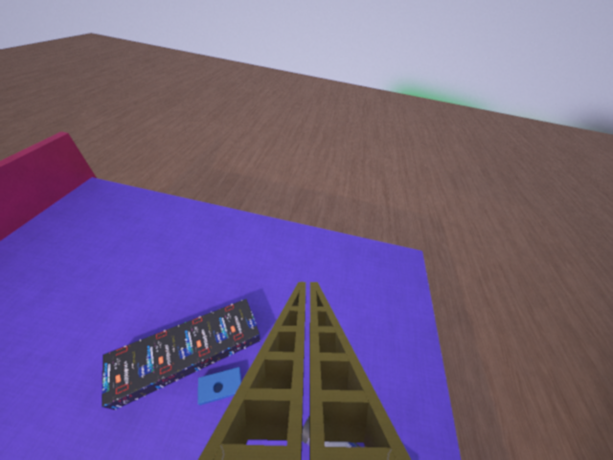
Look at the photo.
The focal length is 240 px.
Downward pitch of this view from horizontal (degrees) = 47
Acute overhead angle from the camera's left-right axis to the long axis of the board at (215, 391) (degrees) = 15
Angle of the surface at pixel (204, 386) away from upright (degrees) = 90
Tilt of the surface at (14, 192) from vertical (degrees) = 0
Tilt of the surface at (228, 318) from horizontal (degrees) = 0
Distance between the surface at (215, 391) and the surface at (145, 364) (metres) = 0.116
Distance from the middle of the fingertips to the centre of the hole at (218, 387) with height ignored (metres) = 0.101
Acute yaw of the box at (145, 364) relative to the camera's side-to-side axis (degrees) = 28
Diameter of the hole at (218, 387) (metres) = 0.015
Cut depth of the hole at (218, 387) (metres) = 0.015
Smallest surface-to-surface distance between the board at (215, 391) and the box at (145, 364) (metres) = 0.015
